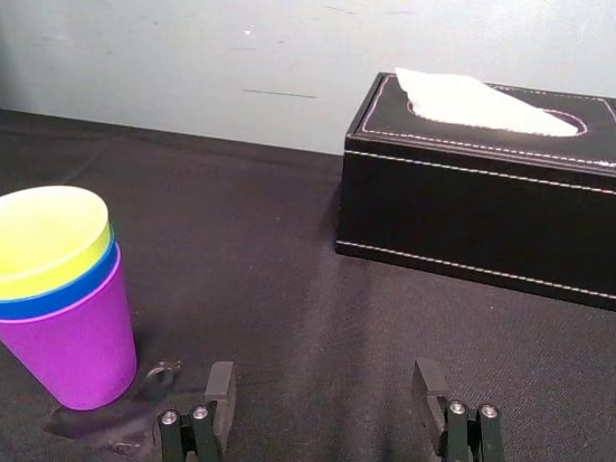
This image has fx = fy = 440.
Please estimate how far point [253, 373] lies from point [40, 67]. Use cm. Answer in JSON.

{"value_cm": 81.5}

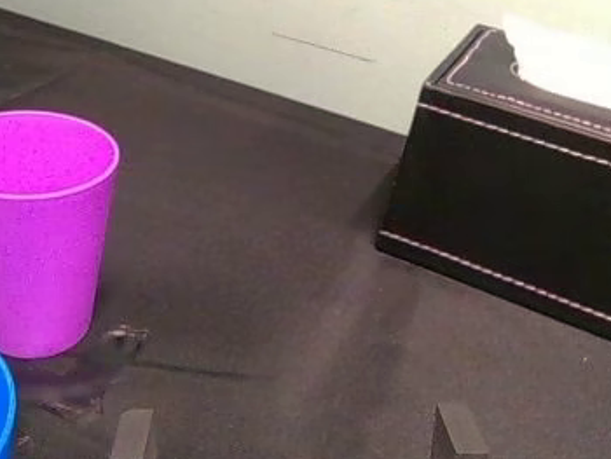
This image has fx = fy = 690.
Please estimate how far point [391, 344] lies from point [309, 397]. Use cm. Answer in JSON.

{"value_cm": 5.3}

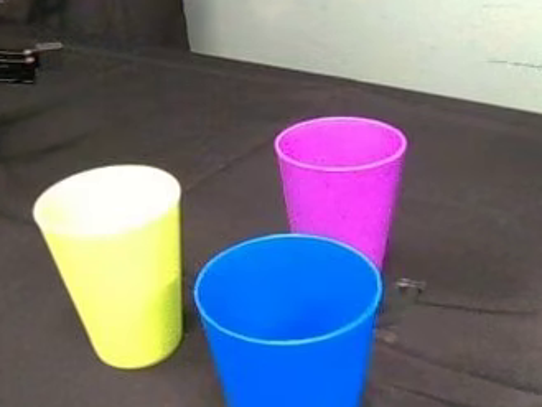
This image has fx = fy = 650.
Please estimate how far point [221, 322] lies from point [391, 65]. Use cm. Answer in JSON.

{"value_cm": 73.6}

